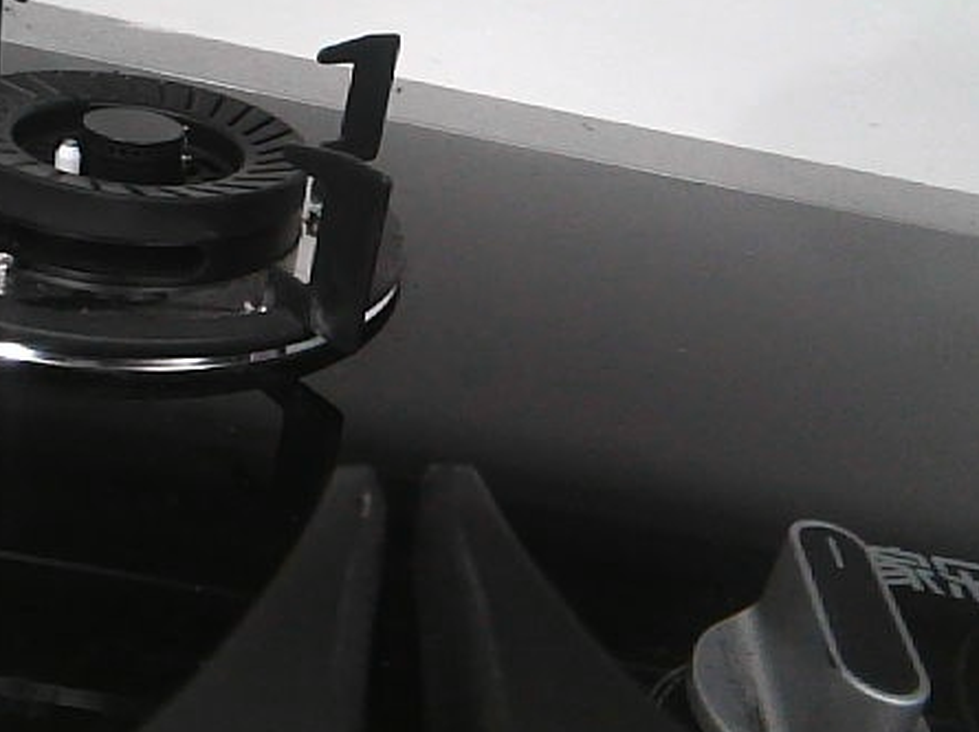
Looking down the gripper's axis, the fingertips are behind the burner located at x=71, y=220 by 168 millimetres.
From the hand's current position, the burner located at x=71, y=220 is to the left.
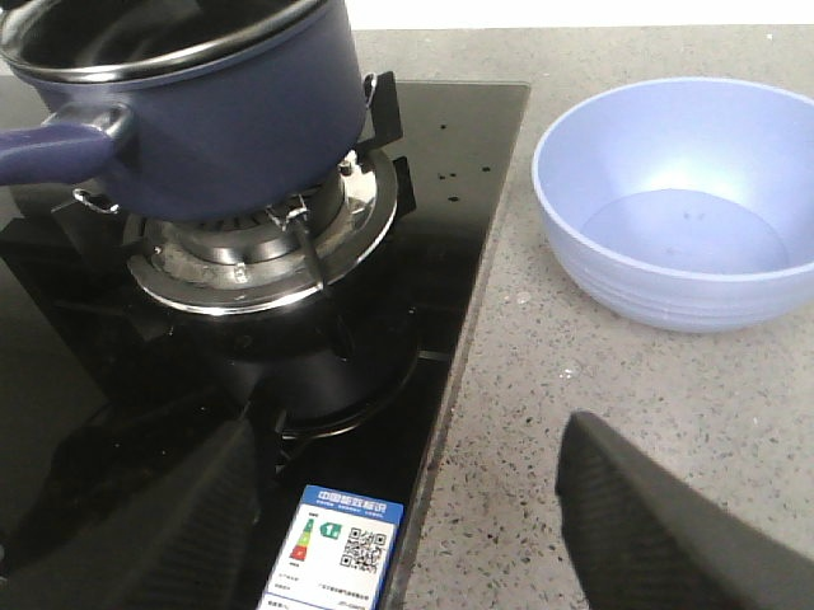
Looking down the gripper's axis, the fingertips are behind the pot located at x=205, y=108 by 187 millimetres.
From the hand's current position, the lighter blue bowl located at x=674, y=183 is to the right.
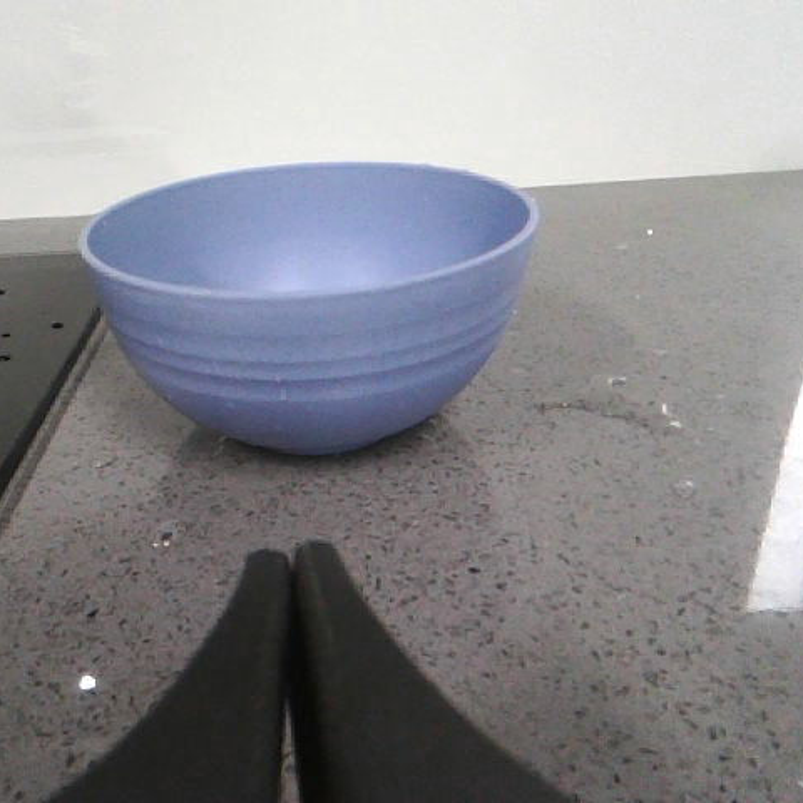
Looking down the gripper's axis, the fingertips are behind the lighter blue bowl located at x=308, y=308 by 105 millimetres.
